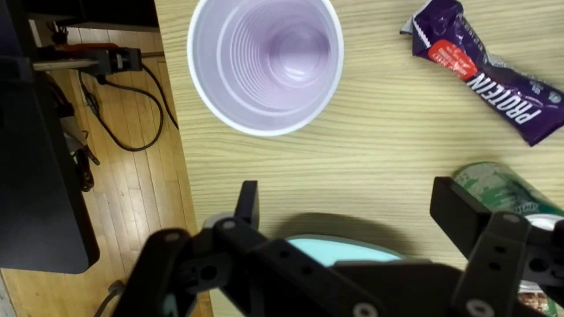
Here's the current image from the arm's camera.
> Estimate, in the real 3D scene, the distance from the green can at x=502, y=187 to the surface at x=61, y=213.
36.6 cm
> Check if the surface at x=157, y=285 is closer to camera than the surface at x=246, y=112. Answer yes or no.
yes
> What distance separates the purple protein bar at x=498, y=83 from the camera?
23.7 cm
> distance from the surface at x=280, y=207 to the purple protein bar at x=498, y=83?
22.3 cm
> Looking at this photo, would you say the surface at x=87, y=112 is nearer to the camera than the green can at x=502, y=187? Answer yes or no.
no
